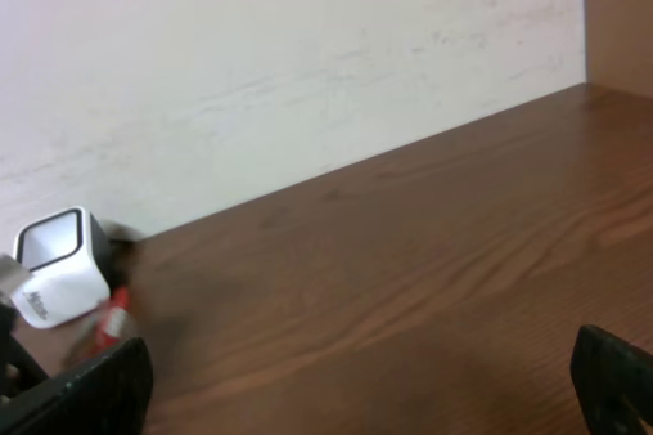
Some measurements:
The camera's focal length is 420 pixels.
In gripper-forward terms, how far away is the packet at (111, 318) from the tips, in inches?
10.7 in.

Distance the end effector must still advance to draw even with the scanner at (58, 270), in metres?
0.290 m.

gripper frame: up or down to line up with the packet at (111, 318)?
Down.

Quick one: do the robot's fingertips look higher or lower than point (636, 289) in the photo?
Lower.

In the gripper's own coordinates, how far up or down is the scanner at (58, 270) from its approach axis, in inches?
Down 6.1 in.

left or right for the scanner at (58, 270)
Left.

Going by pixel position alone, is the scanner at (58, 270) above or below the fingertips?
Above.

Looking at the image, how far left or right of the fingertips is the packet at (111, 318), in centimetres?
Left 25.4 cm.

